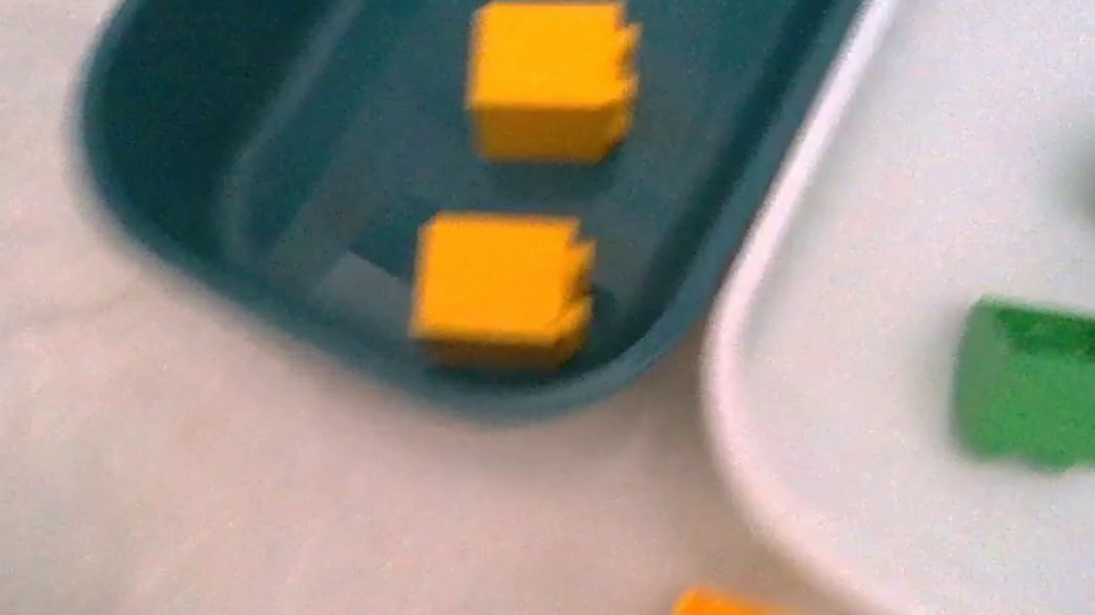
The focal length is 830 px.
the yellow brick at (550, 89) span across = 5 centimetres.
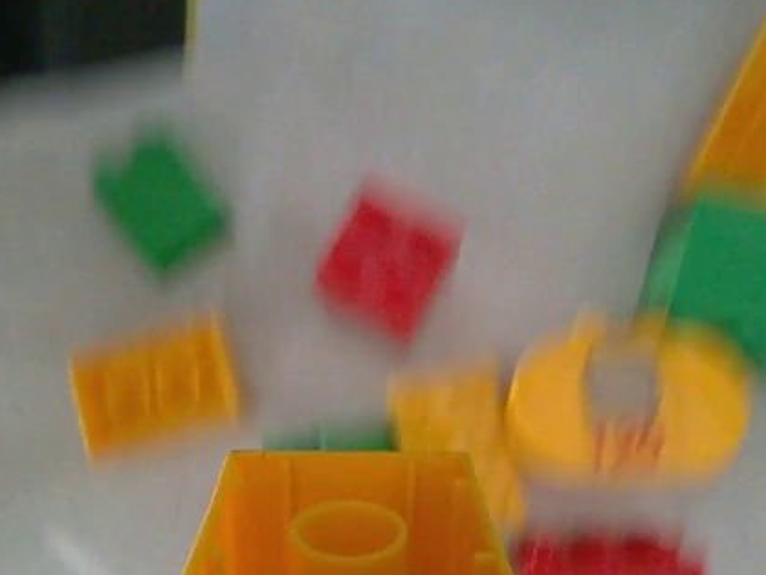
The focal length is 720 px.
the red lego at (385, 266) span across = 3 centimetres.
